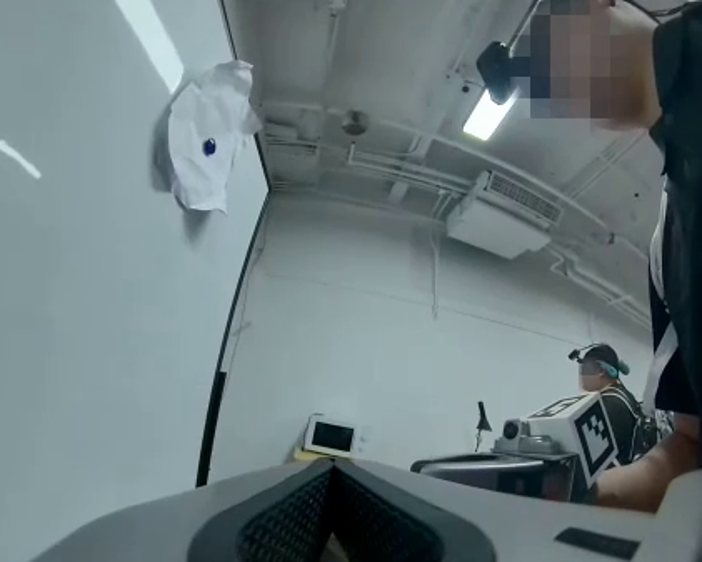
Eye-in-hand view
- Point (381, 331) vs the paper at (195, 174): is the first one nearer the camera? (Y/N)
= N.
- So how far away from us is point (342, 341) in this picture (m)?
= 2.07
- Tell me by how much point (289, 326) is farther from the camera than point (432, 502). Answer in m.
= 1.98
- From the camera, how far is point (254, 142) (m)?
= 0.59
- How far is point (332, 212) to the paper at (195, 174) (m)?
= 2.27
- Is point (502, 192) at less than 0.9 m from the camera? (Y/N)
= N.
